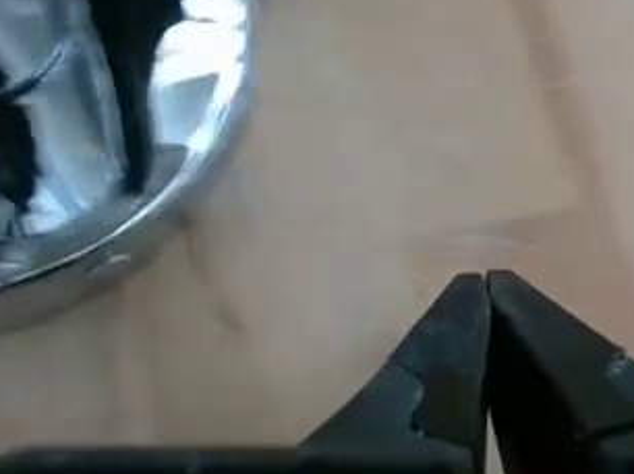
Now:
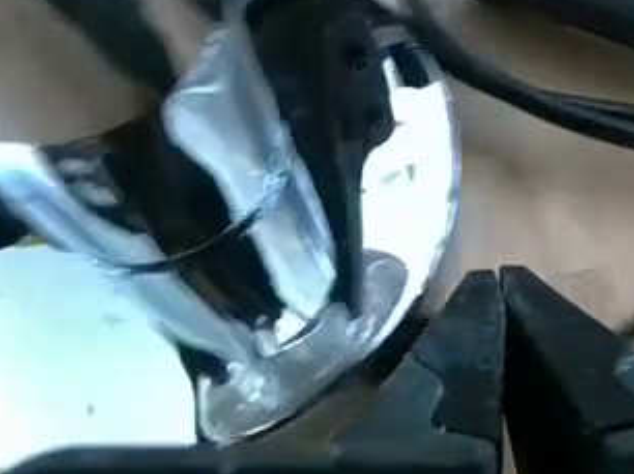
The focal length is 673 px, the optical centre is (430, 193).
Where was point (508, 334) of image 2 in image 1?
on the gripper
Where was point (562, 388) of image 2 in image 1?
on the gripper
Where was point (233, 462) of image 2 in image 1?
on the gripper
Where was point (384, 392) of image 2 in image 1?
on the gripper
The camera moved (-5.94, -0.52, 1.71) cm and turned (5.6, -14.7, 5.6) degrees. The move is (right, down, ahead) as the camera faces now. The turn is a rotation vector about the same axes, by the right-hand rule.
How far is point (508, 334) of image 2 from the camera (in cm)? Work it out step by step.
Same point in image 1: it moves with the camera, so can't triangulate
Depth by eye ≈ 8.6 cm
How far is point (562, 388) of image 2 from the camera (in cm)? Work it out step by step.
Same point in image 1: it moves with the camera, so can't triangulate
Depth by eye ≈ 6.8 cm
